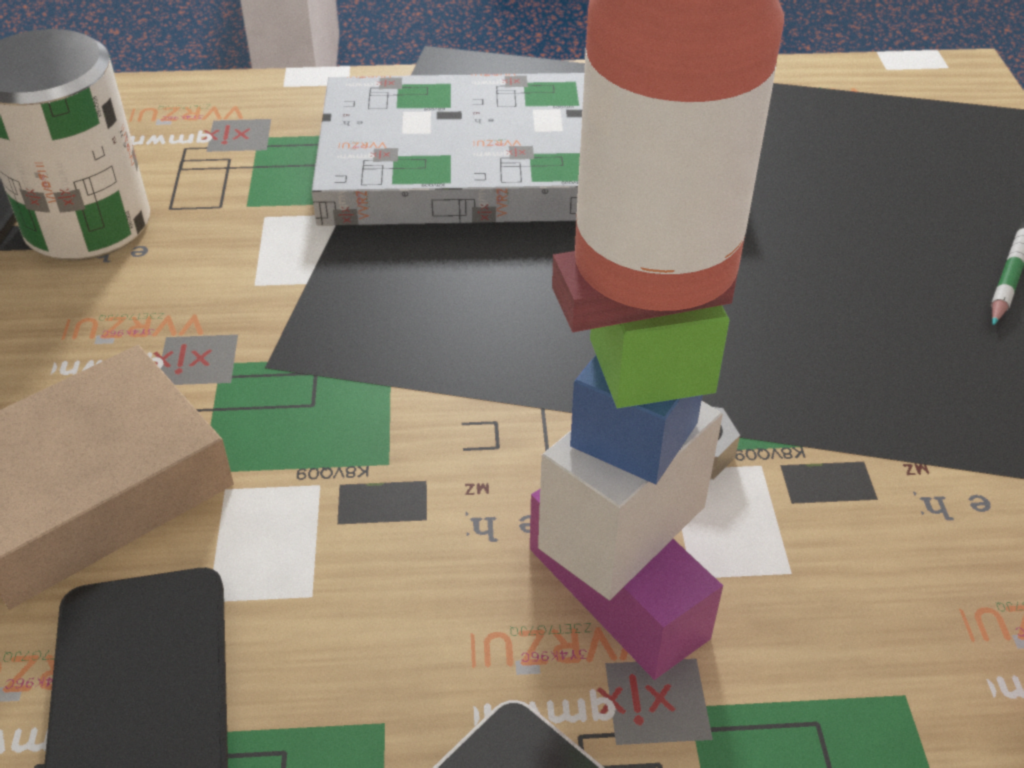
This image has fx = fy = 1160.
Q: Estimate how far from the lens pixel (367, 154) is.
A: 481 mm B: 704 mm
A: B
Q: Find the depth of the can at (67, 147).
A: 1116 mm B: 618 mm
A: B
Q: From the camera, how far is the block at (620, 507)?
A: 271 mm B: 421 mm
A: B
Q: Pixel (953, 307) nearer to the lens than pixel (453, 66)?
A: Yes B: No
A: A
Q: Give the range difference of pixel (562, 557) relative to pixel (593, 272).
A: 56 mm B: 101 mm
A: B
